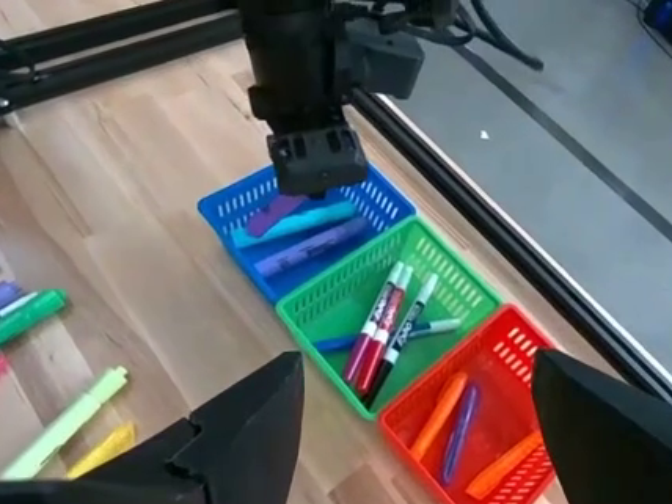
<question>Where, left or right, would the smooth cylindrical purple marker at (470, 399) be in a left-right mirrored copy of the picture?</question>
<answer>Left.</answer>
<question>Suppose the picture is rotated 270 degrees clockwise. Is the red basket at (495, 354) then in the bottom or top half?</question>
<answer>Top.</answer>
